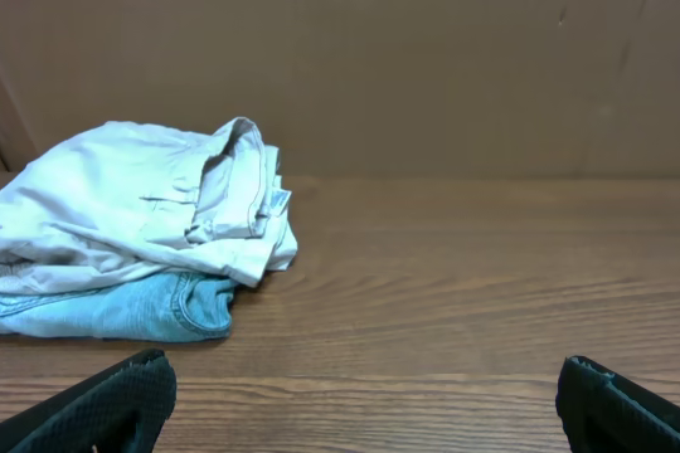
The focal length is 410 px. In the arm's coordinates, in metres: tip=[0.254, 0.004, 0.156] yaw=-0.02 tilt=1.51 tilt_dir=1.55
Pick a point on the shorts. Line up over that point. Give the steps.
Shorts: pixel (126, 209)
Spot straight below the gripper: below the image
Error right in the image ≈ -0.218 m
Error up in the image ≈ 0.268 m
Image right, in the arm's axes = (cos(yaw), sin(yaw)) = (cos(-0.02), sin(-0.02)) = (1.000, -0.020)
Image up, in the arm's axes = (-sin(yaw), cos(yaw)) = (0.020, 1.000)
Move = error right × image right + error up × image up = -0.218 × (1.000, -0.020) + 0.268 × (0.020, 1.000) = (-0.213, 0.272) m
New position = tip + move = (0.254, 0.004) + (-0.213, 0.272) = (0.041, 0.276) m
Distance to move = √((-0.213)² + 0.272²) = 0.345 m
Lined up already (within 0.02 m)? 0.345 ≥ 0.02, so no
